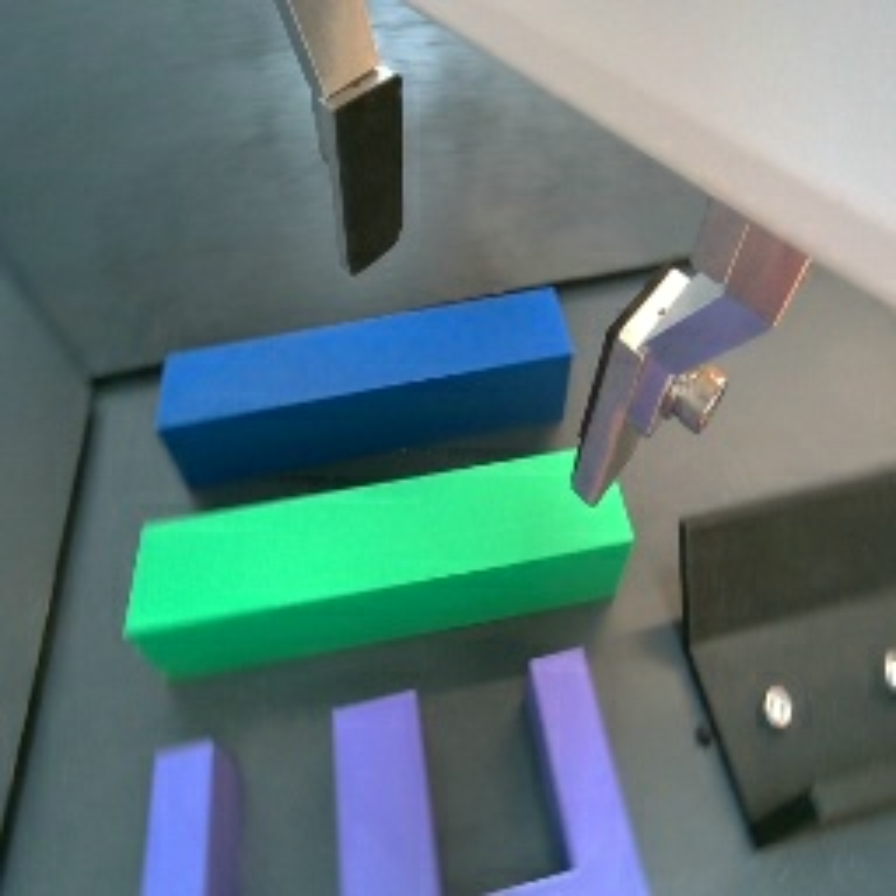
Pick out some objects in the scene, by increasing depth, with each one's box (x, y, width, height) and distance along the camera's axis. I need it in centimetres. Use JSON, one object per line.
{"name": "purple E-shaped block", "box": [140, 738, 102, 158], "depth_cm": 17.9}
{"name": "purple E-shaped block", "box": [332, 693, 109, 203], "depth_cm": 18.2}
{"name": "purple E-shaped block", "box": [494, 651, 154, 245], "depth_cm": 18.8}
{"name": "green rectangular block", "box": [126, 452, 508, 224], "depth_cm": 21.8}
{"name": "black metal bracket", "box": [679, 472, 217, 375], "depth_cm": 22.6}
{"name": "blue rectangular block", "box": [158, 287, 412, 199], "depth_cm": 26.1}

